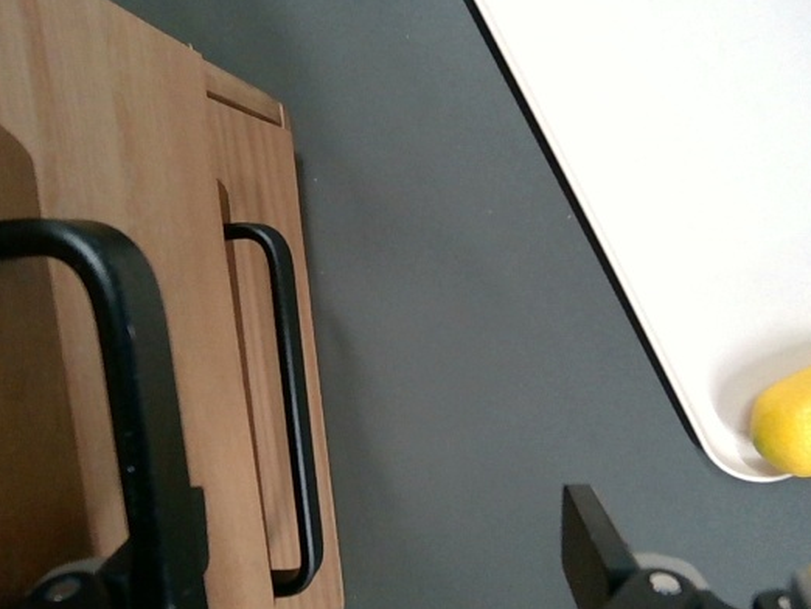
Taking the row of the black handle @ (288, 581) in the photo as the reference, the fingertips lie above it.
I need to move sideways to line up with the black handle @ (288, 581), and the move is 5 cm left.
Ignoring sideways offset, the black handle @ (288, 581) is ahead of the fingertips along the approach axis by 10 cm.
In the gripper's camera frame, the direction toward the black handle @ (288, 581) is down.
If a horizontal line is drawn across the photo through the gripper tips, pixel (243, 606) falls below it.
